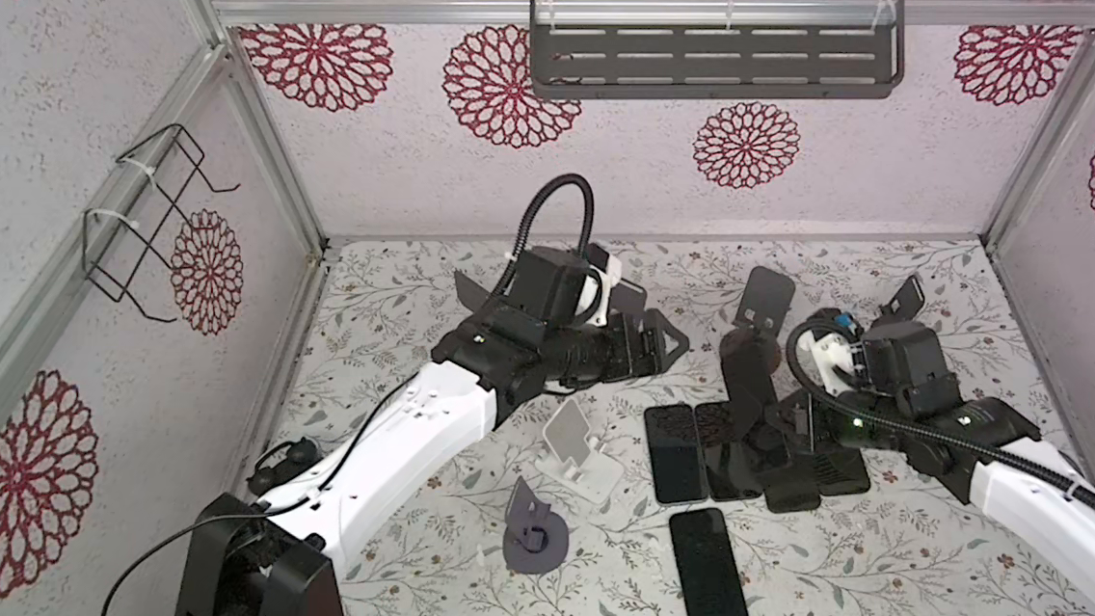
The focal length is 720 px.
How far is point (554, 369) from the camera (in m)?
0.674
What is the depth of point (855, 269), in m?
1.205
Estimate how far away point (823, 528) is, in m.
0.915
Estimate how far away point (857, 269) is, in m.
1.205
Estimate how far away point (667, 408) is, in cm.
102.9
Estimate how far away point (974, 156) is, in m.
1.164
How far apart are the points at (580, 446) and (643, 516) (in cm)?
12.0
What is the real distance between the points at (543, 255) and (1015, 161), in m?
0.901
